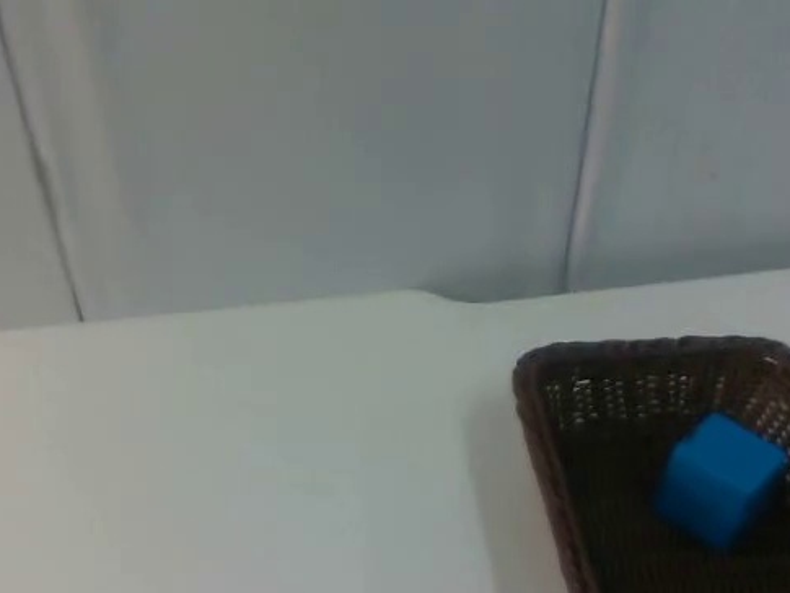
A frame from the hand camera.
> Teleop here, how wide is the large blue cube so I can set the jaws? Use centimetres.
6.0 cm
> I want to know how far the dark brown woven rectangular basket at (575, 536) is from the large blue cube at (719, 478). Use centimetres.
9.9 cm
